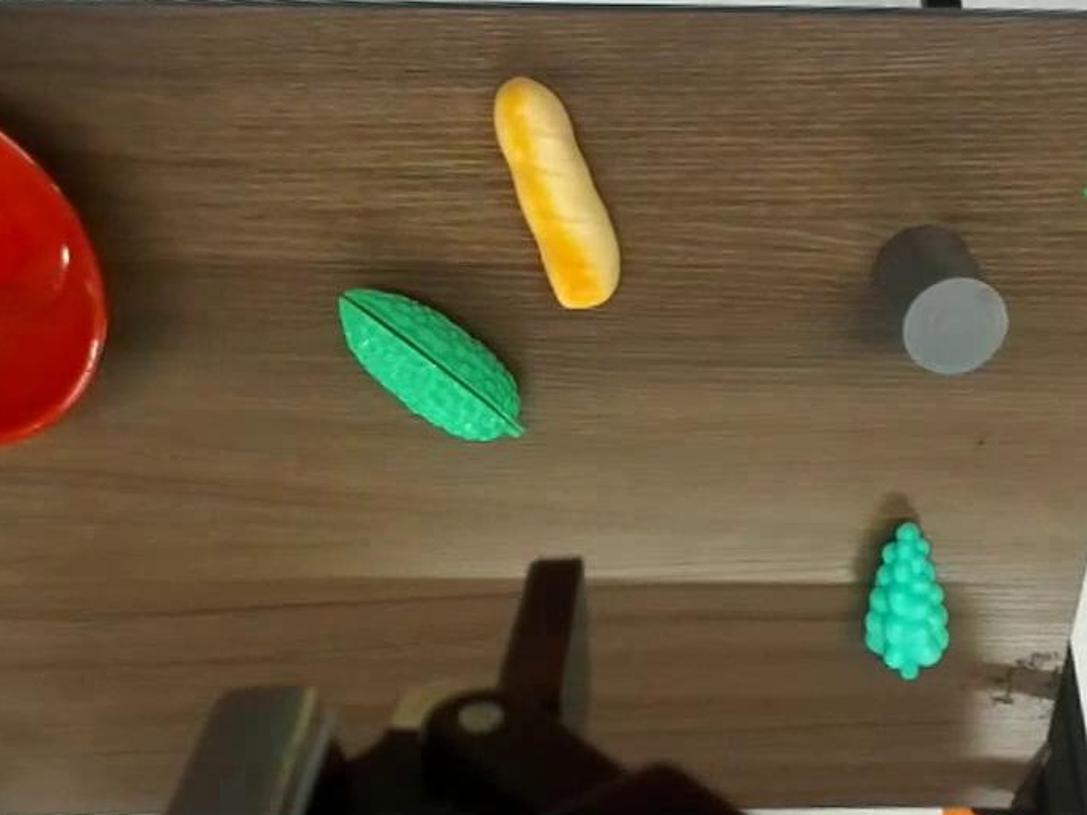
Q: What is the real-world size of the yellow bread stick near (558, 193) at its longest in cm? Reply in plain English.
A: Around 10.1 cm, longest side.
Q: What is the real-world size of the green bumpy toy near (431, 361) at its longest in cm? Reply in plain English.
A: Around 9.7 cm, longest side.
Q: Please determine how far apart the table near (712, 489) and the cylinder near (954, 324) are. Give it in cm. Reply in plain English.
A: It comes to 15.7 cm.
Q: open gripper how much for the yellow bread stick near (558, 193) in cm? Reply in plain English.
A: roughly 3.2 cm
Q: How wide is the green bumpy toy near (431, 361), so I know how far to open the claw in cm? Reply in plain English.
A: Looks like 4.2 cm.
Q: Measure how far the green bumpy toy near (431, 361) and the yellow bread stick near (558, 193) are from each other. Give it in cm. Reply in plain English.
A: ~9.0 cm
